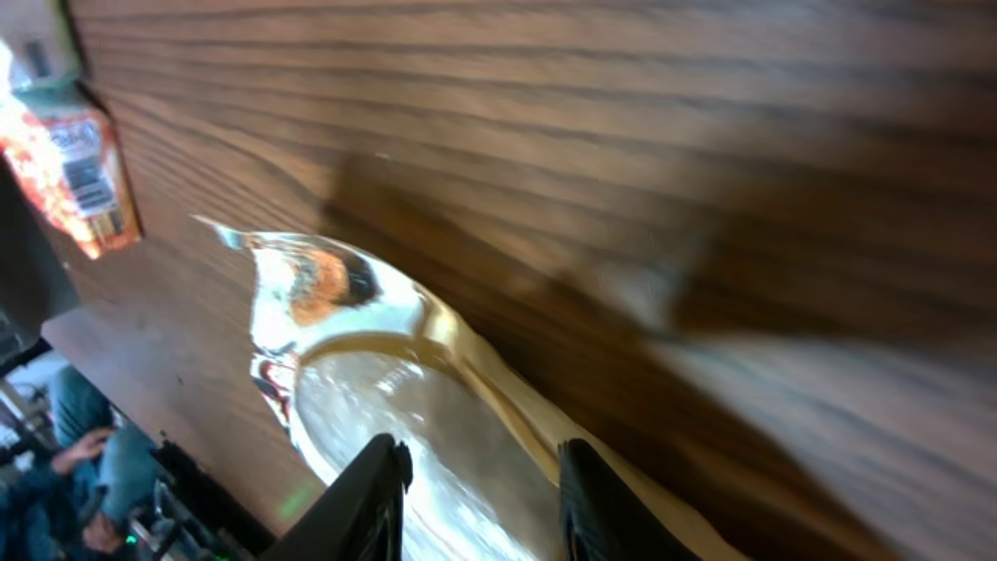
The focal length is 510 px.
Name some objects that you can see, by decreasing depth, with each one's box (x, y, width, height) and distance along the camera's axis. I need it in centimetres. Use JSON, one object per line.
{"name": "orange snack packet", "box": [0, 89, 140, 170], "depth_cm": 19.9}
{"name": "clear plastic food package", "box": [199, 218, 541, 341], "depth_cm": 11.7}

